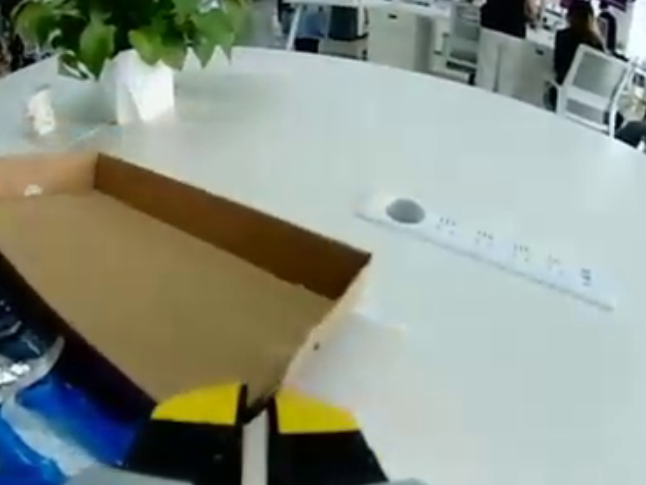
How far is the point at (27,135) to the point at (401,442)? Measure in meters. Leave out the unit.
0.735
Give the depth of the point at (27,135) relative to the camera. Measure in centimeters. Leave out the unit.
49.9
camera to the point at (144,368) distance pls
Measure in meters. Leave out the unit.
0.135
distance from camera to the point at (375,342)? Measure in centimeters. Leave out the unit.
25.5
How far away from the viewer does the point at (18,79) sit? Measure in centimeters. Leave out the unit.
89.3
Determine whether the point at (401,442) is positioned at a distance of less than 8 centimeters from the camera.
no
